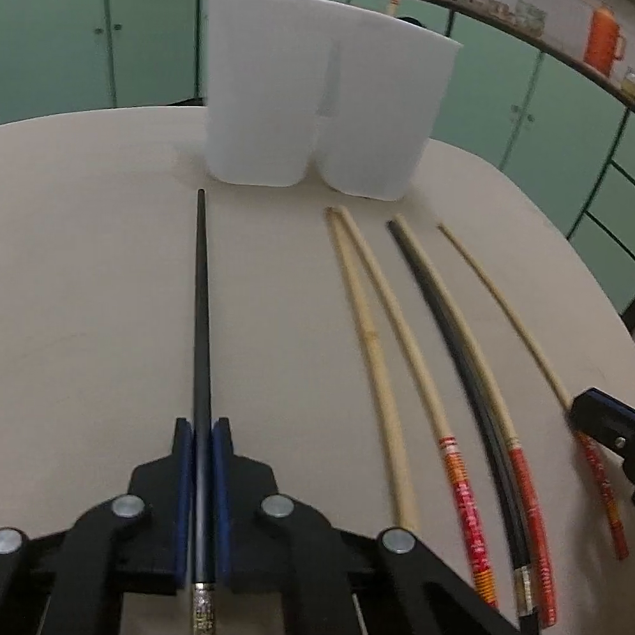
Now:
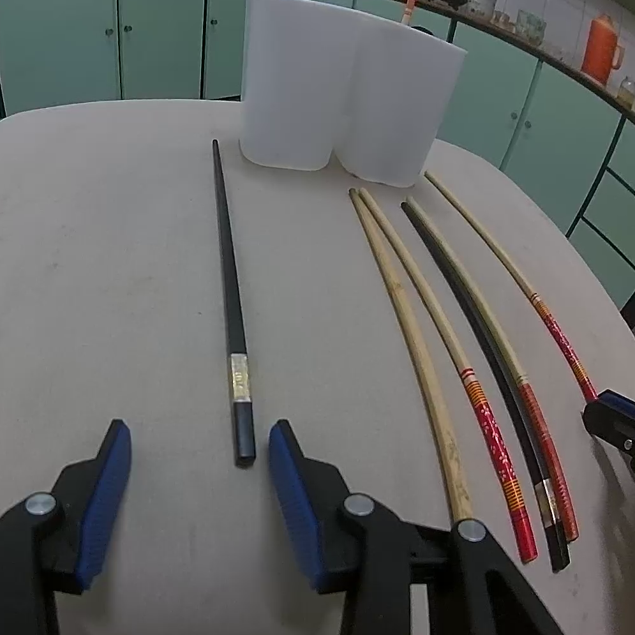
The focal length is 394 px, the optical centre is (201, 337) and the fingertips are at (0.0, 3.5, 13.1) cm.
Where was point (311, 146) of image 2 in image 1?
[284, 159]
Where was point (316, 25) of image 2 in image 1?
[286, 20]
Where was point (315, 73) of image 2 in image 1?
[285, 75]
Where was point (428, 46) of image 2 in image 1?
[417, 39]
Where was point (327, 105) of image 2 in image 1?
[301, 112]
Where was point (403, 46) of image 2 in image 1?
[388, 39]
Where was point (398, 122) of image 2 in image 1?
[383, 127]
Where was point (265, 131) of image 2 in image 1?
[231, 143]
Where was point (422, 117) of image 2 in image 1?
[412, 119]
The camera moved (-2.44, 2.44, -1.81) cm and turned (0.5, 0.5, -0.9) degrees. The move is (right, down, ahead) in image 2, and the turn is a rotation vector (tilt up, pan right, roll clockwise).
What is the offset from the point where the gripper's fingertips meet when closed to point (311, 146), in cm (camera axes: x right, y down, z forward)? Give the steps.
Same point in image 1: (284, 159)
Lens distortion: too large to triangulate
Depth by eye ≈ 24.0 cm
Right of the camera ≈ 7.6 cm
Down from the camera ≈ -13.1 cm
From the fingertips = (right, down, depth) − fingertips = (7.6, -13.1, 24.0) − (0.0, 3.5, 13.1) = (7.6, -16.6, 10.9) cm
Is that point where the fingertips would close? no
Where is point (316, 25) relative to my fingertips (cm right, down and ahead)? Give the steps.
Same point in image 1: (286, 20)
Lens distortion: too large to triangulate
Depth by eye ≈ 16.8 cm
Right of the camera ≈ 6.7 cm
Down from the camera ≈ -18.2 cm
From the fingertips = (right, down, depth) − fingertips = (6.7, -18.2, 16.8) − (0.0, 3.5, 13.1) = (6.7, -21.7, 3.7) cm
Is that point where the fingertips would close? no
